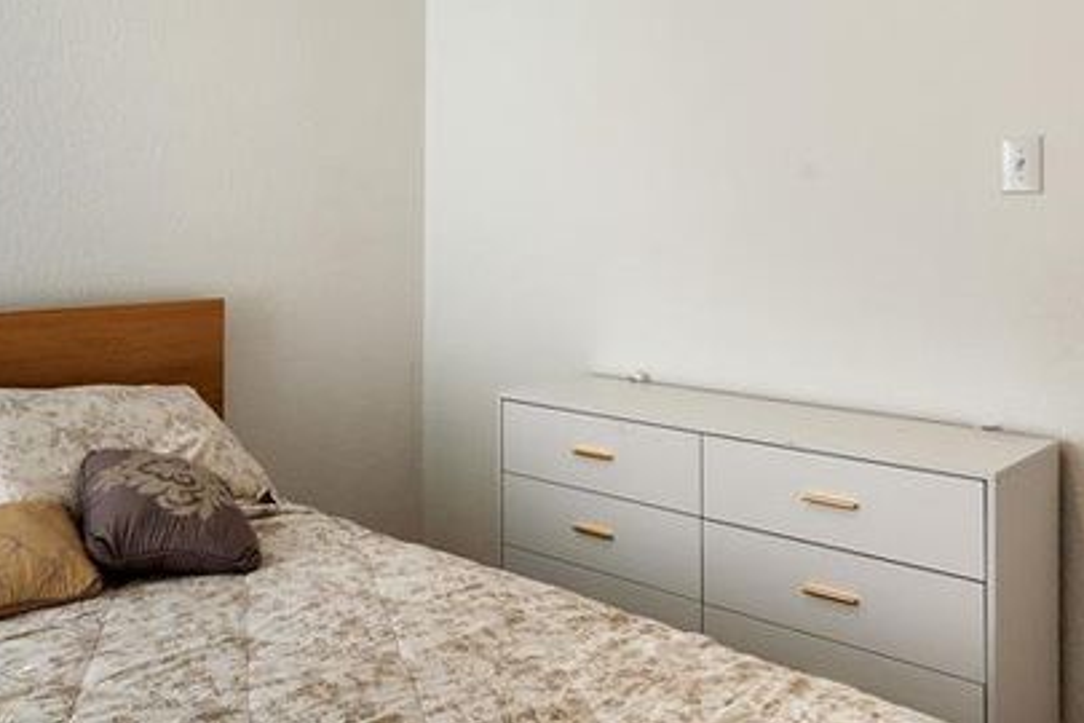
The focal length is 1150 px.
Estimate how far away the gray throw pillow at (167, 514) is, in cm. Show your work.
Opposite edges: (73, 514), (248, 514)
Real size ≈ 31.7 cm
Size in the image = 248 - 73 = 175 px
Distance = focal length * real size / size in the image = 1150 * 31.7 / 175 = 208.3 cm
